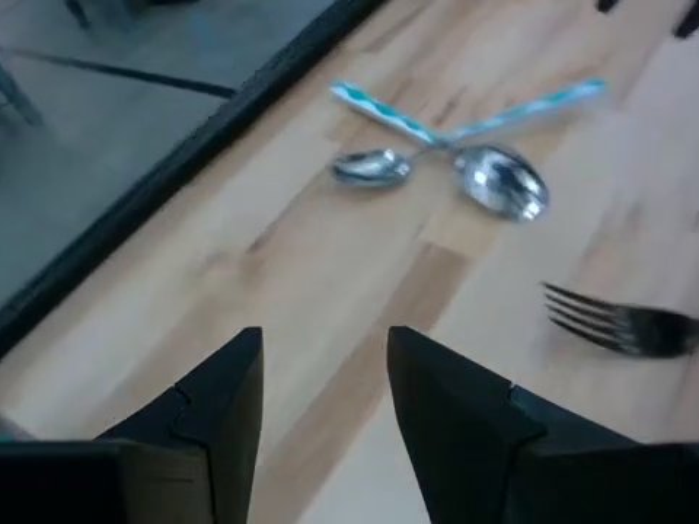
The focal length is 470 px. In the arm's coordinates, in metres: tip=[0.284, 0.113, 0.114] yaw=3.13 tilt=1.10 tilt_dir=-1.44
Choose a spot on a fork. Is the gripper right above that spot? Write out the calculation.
Fork: at (642, 332)
Where the gripper would land: (383, 500)
Offset right in the image ≈ 0.124 m
Offset up in the image ≈ 0.059 m
Image right, in the arm's axes = (cos(yaw), sin(yaw)) = (cos(3.13), sin(3.13)) = (-1.000, 0.012)
Image up, in the arm's axes = (-sin(yaw), cos(yaw)) = (-0.012, -1.000)
Move = offset right · image right + offset up · image up = 0.124 · (-1.000, 0.012) + 0.059 · (-0.012, -1.000) = (-0.125, -0.058) m
Goal = tip + move = (0.284, 0.113) + (-0.125, -0.058) = (0.159, 0.055) m
Length of the move = √((-0.125)² + (-0.058)²) = 0.138 m
Lined up (within 0.02 m)? 0.138 ≥ 0.02, so no
